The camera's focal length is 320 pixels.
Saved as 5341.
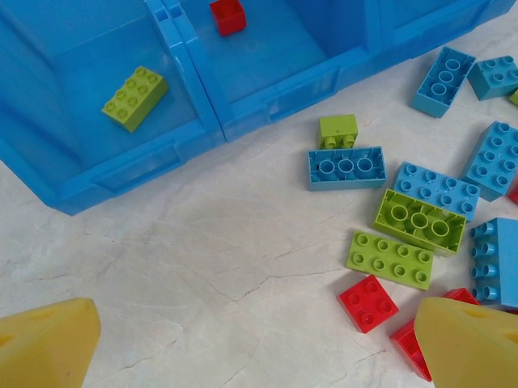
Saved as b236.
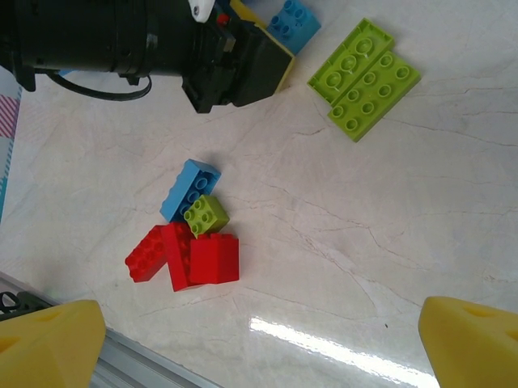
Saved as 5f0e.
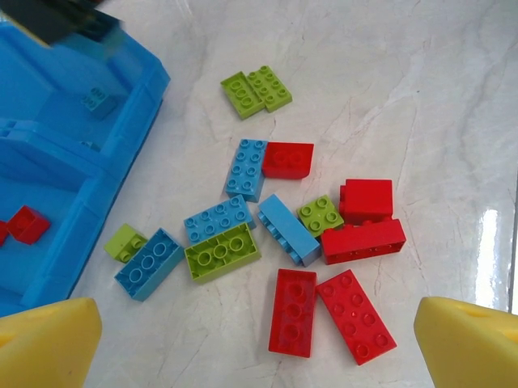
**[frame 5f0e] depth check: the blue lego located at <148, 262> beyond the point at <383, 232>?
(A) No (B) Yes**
(B) Yes

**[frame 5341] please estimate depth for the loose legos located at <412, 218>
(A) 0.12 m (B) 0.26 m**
(B) 0.26 m

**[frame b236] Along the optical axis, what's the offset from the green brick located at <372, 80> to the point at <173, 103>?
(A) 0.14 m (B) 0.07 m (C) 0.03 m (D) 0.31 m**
(A) 0.14 m

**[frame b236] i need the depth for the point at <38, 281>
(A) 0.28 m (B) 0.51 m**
(B) 0.51 m

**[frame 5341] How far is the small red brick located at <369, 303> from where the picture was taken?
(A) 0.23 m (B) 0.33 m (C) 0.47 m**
(A) 0.23 m

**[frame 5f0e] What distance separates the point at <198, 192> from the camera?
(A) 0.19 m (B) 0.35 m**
(B) 0.35 m

